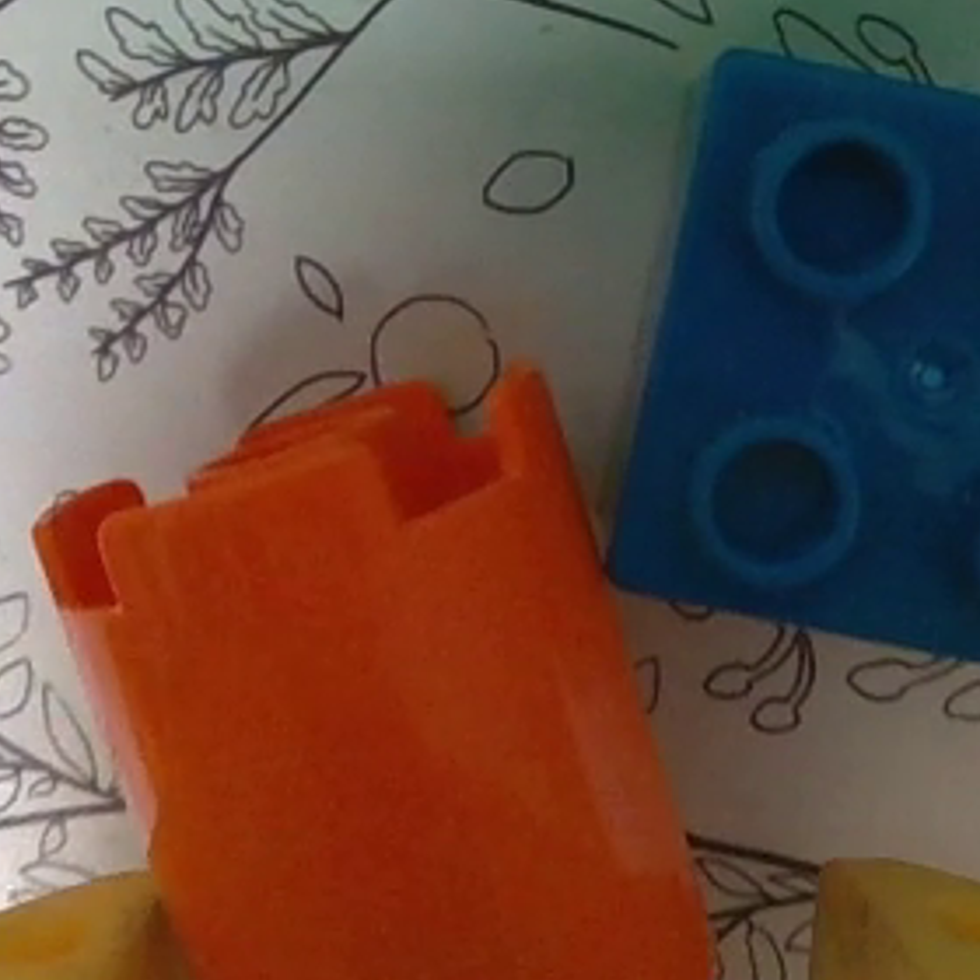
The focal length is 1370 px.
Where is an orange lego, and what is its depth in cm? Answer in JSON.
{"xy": [383, 764], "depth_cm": 7.2}
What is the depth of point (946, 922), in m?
0.08
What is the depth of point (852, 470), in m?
0.07
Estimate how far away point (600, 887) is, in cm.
7.5
